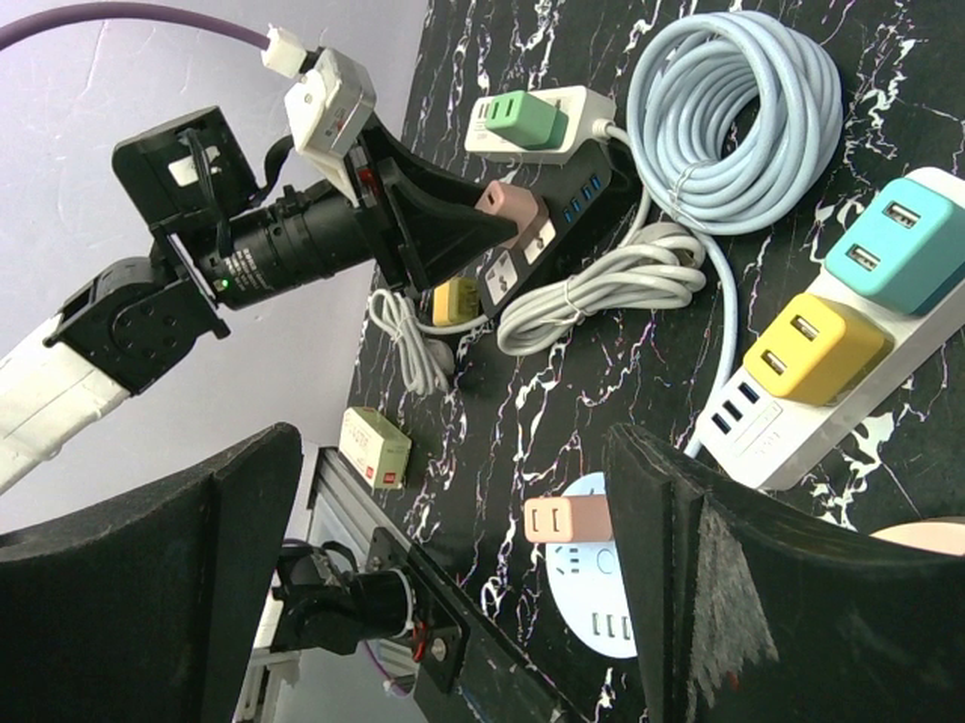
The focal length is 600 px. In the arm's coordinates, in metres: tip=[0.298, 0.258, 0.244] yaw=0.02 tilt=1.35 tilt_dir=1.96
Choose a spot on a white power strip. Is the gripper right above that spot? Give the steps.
White power strip: at (778, 437)
Going straight down, the gripper lands at: (866, 473)
Gap right in the picture ≈ -0.023 m
Gap up in the picture ≈ 0.016 m
Picture right, in the arm's axes = (cos(yaw), sin(yaw)) = (cos(0.02), sin(0.02)) = (1.000, 0.020)
Picture up, in the arm's axes = (-sin(yaw), cos(yaw)) = (-0.020, 1.000)
Move = gap right × picture right + gap up × picture up = -0.023 × (1.000, 0.020) + 0.016 × (-0.020, 1.000) = (-0.023, 0.016) m
Goal = tip + move = (0.298, 0.258) + (-0.023, 0.016) = (0.275, 0.274) m
Distance to move = √((-0.023)² + 0.016²) = 0.028 m
Lined up (within 0.02 m)? 0.028 ≥ 0.02, so no
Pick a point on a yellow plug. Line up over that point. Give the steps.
Yellow plug: at (819, 347)
Going straight down, the gripper lands at: (866, 473)
Gap right in the picture ≈ 0.023 m (as if seen from straight overhead; perspective puts the point's pixel left of the landing spot)
Gap up in the picture ≈ 0.042 m
Picture right, in the arm's axes = (cos(yaw), sin(yaw)) = (cos(0.02), sin(0.02)) = (1.000, 0.020)
Picture up, in the arm's axes = (-sin(yaw), cos(yaw)) = (-0.020, 1.000)
Move = gap right × picture right + gap up × picture up = 0.023 × (1.000, 0.020) + 0.042 × (-0.020, 1.000) = (0.022, 0.042) m
Goal = tip + move = (0.298, 0.258) + (0.022, 0.042) = (0.320, 0.300) m
Distance to move = √(0.022² + 0.042²) = 0.047 m
Lined up already (within 0.02 m)? 0.047 ≥ 0.02, so no
